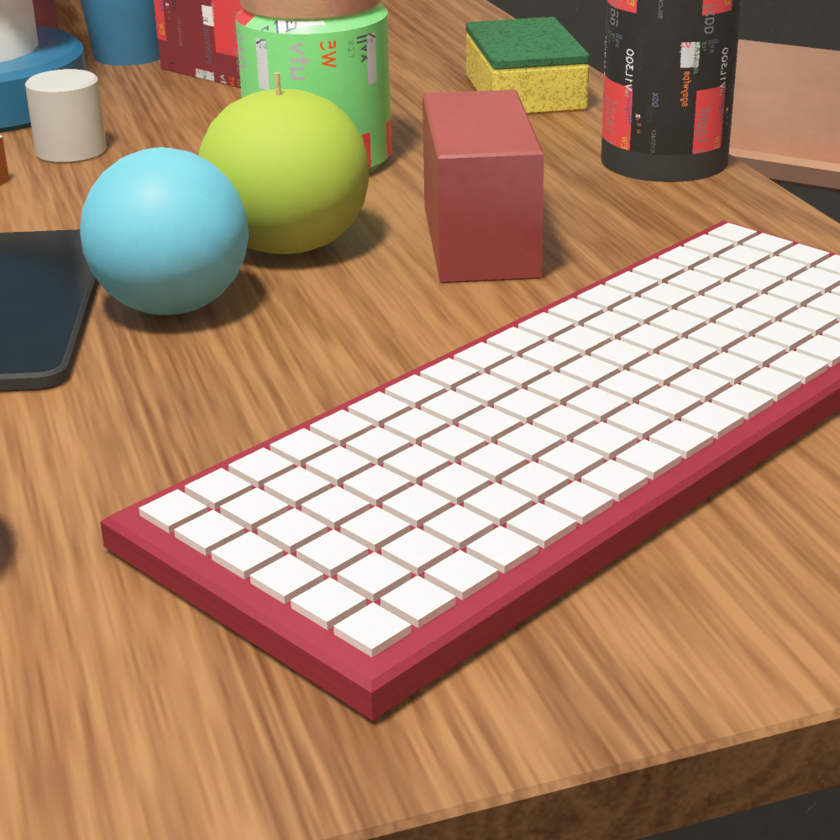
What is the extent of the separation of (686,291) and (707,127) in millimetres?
187

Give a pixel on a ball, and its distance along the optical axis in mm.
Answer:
(164, 231), 630 mm

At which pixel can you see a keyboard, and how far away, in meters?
(501, 466), 0.523 meters

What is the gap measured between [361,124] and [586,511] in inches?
14.65

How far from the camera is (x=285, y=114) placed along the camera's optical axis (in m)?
0.693

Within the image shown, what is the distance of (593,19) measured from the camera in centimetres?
384.5

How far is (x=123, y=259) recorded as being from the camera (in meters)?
0.635

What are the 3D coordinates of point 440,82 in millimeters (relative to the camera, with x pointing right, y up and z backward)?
(13, 216, -978)

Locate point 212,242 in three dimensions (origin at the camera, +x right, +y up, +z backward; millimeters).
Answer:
(-87, 75, -640)

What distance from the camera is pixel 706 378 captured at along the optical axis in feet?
1.894

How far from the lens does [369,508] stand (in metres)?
0.505

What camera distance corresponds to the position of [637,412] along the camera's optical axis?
0.555 meters

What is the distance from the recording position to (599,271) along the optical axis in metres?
0.709

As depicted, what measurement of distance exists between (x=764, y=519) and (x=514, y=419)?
0.313 feet

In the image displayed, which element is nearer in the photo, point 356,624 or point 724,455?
point 356,624

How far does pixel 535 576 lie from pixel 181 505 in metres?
0.122

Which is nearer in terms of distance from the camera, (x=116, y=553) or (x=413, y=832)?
(x=413, y=832)

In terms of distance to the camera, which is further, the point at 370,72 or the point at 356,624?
the point at 370,72

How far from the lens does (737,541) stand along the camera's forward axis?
1.675 feet
